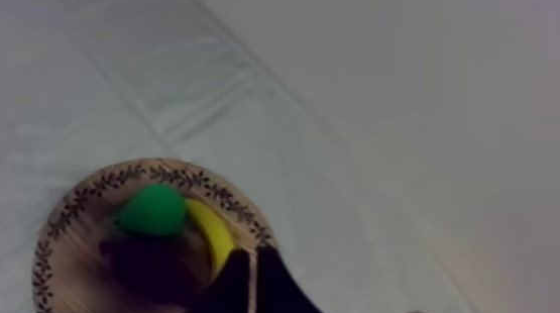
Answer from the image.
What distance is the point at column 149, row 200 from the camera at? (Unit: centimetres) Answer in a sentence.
Measured from the camera, the point at column 149, row 200 is 36.6 centimetres away.

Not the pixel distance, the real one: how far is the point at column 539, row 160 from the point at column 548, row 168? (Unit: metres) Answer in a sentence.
A string stretched from the point at column 539, row 160 to the point at column 548, row 168 would measure 0.015 metres.

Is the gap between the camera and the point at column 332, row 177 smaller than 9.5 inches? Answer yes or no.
No

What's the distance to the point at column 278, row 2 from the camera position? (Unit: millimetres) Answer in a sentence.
Relative to the camera, the point at column 278, row 2 sits at a depth of 523 millimetres.

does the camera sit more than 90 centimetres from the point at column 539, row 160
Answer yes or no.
No

